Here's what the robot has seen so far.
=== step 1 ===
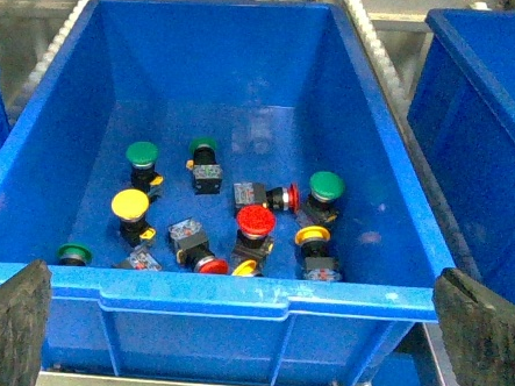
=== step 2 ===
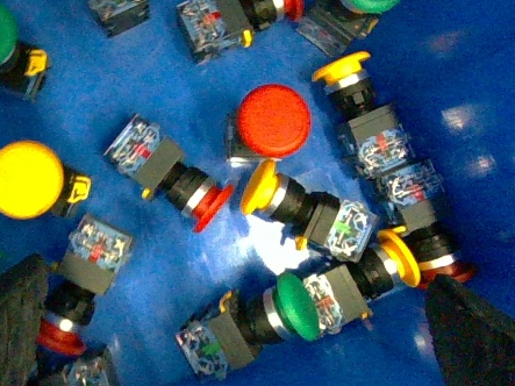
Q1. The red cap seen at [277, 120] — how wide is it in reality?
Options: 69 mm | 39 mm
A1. 39 mm

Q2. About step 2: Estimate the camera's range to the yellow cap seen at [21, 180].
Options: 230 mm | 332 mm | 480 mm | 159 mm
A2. 230 mm

